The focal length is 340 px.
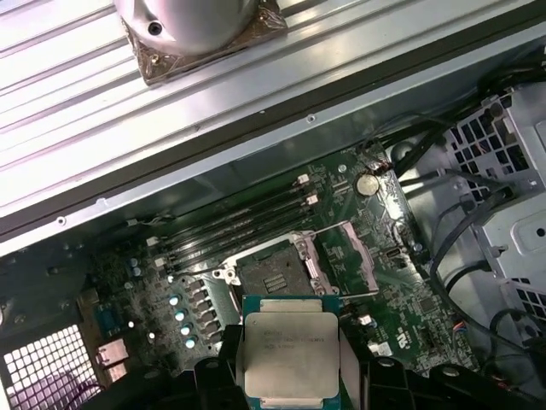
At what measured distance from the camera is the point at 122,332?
30.1cm

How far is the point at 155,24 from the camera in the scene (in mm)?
322

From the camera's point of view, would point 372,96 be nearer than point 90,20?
Yes

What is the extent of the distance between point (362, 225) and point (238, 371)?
8.39 inches

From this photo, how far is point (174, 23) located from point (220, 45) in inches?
1.98

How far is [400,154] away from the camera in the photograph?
1.095ft

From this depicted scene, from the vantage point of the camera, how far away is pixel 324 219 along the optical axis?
12.46 inches

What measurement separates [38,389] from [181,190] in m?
0.16

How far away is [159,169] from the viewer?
0.17 metres

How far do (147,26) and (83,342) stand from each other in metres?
0.29

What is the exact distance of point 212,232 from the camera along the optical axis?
316mm

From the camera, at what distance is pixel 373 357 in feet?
0.39

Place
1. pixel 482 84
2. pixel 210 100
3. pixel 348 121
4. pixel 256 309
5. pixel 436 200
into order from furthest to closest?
pixel 210 100 → pixel 436 200 → pixel 482 84 → pixel 348 121 → pixel 256 309

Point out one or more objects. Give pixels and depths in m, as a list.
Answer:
- cpu cover (348, 255): 0.313 m

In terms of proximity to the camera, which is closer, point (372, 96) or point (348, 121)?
point (372, 96)

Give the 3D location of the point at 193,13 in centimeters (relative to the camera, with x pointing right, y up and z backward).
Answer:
(-6.9, 17.3, -29.8)

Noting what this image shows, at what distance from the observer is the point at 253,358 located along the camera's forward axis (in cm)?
15.2

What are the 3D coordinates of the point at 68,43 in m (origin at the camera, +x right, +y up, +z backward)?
(-0.220, 0.179, -0.364)
